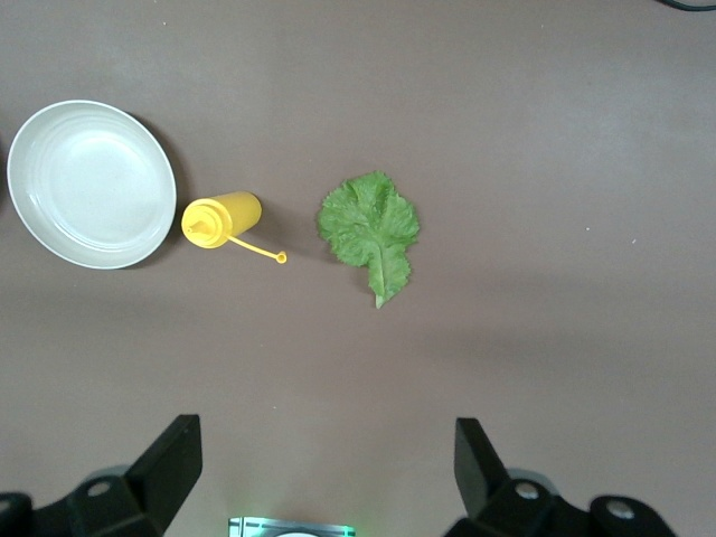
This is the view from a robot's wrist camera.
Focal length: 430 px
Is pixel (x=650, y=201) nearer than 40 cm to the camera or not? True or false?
False
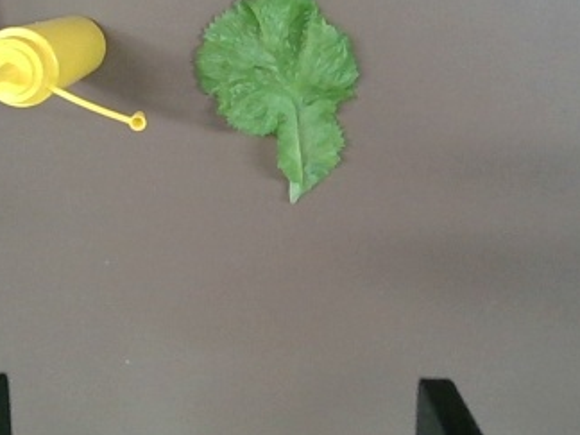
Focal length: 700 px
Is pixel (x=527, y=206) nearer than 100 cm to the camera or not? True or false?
True
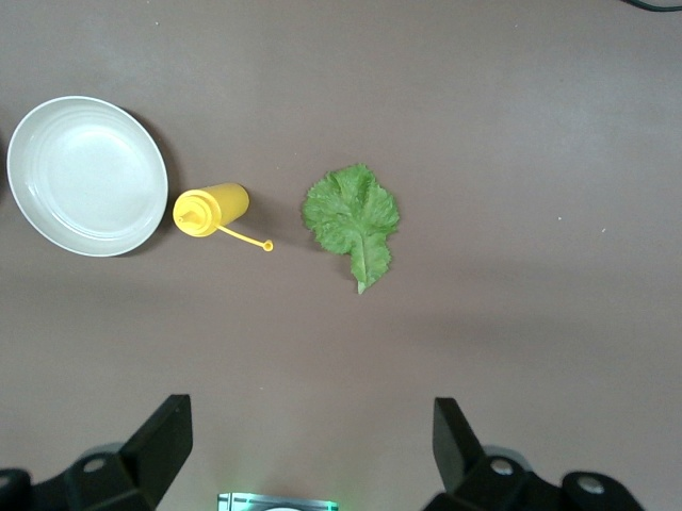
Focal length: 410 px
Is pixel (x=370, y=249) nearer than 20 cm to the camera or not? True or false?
False
